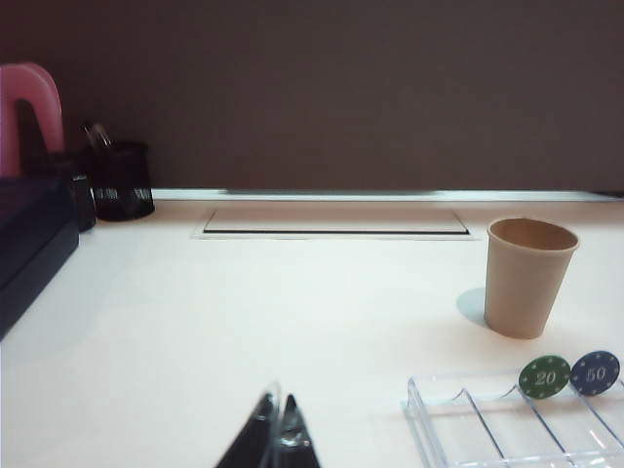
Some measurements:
The side of the gripper that the green chip at 544,375 is on is the right.
With respect to the gripper tips, the lateral displacement of the tray at 475,421 is 5 inches right.
Measured at the fingertips, my distance to the blue chip at 595,372 is 12 inches.
From the end effector fingertips to the cup at 529,251 it is 12 inches.
The gripper's remaining advance to be level with the tray at 475,421 is 6 inches.
The approach depth from the fingertips to the green chip at 544,375 is about 7 inches.
